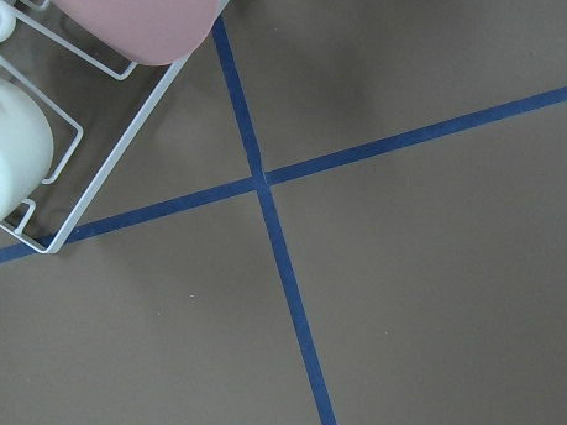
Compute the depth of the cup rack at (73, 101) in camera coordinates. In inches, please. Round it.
16
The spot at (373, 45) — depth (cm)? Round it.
39
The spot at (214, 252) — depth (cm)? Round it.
39
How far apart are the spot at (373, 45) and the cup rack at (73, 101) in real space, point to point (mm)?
207
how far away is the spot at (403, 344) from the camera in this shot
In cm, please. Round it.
38
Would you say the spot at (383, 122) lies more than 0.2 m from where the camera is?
Yes
